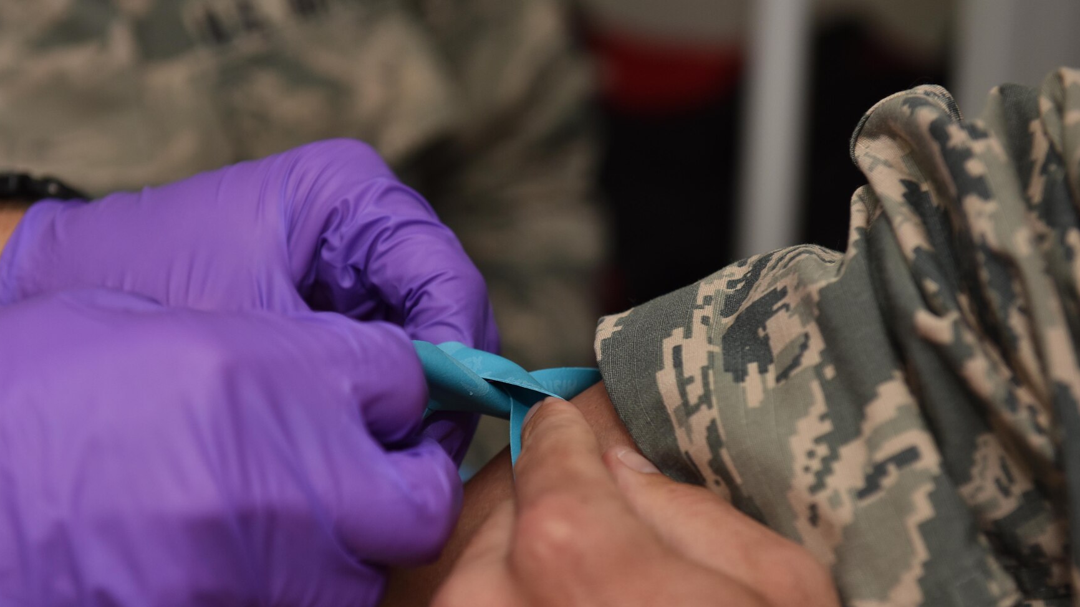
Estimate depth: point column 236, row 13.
0.586 m.
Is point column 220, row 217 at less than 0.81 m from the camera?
Yes.
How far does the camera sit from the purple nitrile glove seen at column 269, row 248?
It's roughly 0.361 m from the lens.
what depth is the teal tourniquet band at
0.333 m, roughly.
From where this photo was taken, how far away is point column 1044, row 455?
Point column 1044, row 455 sits about 0.266 m away.
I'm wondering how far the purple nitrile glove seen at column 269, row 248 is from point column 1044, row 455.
Around 0.223 m.
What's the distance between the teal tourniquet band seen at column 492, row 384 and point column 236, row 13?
roughly 0.342 m
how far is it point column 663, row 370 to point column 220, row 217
It's about 0.150 m.
